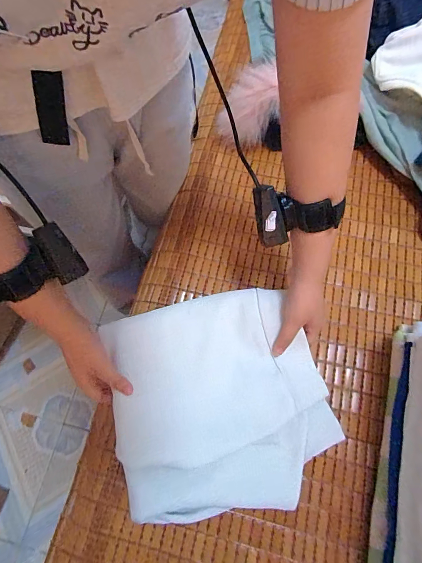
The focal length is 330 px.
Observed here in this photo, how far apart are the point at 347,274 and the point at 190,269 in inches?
10.42

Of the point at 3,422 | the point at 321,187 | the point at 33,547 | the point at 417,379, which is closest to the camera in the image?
the point at 321,187

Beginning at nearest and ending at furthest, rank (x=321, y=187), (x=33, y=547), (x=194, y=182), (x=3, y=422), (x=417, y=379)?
(x=321, y=187)
(x=417, y=379)
(x=194, y=182)
(x=33, y=547)
(x=3, y=422)

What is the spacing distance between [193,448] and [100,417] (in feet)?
0.55

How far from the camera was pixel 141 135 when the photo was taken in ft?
1.53

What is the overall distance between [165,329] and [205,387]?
0.325 ft

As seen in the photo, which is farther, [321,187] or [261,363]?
[261,363]

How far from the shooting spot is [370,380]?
1.621 feet

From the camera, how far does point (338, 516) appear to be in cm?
44.0

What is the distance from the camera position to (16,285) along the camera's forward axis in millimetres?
356

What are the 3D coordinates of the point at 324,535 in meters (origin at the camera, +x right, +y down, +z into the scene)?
(0.150, 0.336, 0.433)

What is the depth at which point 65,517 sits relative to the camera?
0.46 m

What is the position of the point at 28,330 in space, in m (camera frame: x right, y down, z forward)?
(-0.587, 0.157, 1.052)

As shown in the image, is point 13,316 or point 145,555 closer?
point 145,555

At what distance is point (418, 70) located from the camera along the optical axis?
1.775ft

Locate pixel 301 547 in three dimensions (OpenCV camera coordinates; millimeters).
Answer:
(119, 348, 429)

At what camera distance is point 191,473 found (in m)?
0.40

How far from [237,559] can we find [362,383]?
29.1 cm

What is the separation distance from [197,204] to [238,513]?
486mm

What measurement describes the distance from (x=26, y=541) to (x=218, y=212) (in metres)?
0.99

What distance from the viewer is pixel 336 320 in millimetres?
528

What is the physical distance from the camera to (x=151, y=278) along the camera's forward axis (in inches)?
22.33
